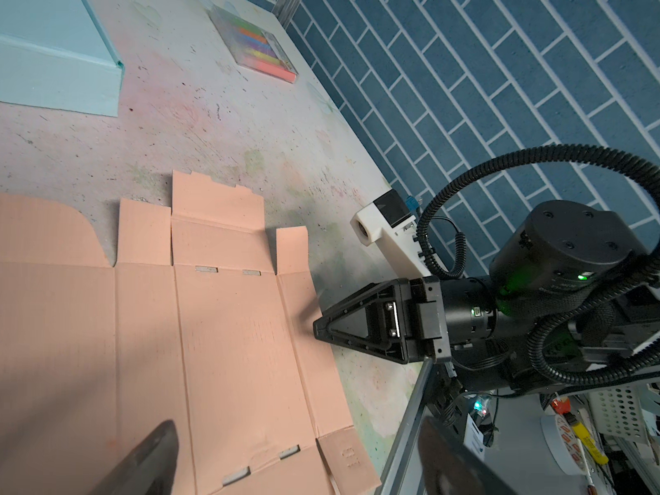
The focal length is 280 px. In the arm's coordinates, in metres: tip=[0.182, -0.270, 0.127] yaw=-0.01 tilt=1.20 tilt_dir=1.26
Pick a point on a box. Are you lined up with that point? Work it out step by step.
Box: at (63, 351)
Where the gripper would land if it went straight down: (175, 458)
Offset right in the image ~ -0.075 m
Offset up in the image ~ 0.046 m
Image right, in the arm's axes = (cos(yaw), sin(yaw)) = (cos(-0.01), sin(-0.01)) = (1.000, -0.010)
Image up, in the arm's axes = (-sin(yaw), cos(yaw)) = (0.010, 1.000)
Move = offset right * image right + offset up * image up = -0.075 * (1.000, -0.010) + 0.046 * (0.010, 1.000) = (-0.075, 0.047) m
Target = tip + move = (0.182, -0.270) + (-0.075, 0.047) = (0.107, -0.223) m
Length of the move = sqrt((-0.075)**2 + 0.047**2) = 0.089 m
Lined up (within 0.02 m)? 0.089 >= 0.02, so no
